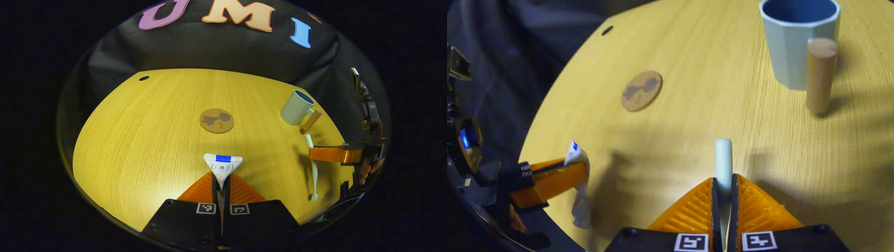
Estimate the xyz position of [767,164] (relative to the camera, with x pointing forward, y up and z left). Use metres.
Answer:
(0.176, -0.046, -0.093)

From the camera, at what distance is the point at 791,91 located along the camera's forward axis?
0.632ft

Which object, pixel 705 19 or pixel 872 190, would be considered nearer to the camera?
pixel 872 190

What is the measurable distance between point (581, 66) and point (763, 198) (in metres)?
0.627

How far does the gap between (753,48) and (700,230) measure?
0.901 feet

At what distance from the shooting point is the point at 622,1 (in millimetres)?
531

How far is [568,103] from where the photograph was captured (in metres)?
0.478

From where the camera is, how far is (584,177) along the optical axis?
240 millimetres

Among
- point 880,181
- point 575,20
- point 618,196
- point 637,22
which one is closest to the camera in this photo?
point 880,181

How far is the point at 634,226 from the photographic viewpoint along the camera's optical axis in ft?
0.741

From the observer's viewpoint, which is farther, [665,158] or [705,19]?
[705,19]

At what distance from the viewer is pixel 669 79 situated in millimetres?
311

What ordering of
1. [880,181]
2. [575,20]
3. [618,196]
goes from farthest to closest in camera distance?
[575,20]
[618,196]
[880,181]

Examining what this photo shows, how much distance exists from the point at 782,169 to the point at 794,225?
10.6cm

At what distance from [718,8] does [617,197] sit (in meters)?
0.450

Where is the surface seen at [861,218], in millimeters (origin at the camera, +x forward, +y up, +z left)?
(97, -111, -158)

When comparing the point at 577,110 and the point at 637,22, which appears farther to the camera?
the point at 637,22

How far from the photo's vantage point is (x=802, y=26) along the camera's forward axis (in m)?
0.108

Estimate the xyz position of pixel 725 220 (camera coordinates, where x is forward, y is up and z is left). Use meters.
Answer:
(0.124, -0.079, -0.034)

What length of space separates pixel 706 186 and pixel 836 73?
20.8 cm

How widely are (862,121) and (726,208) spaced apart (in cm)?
16.9

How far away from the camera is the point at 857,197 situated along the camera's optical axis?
10.9 centimetres

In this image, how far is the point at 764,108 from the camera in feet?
0.667
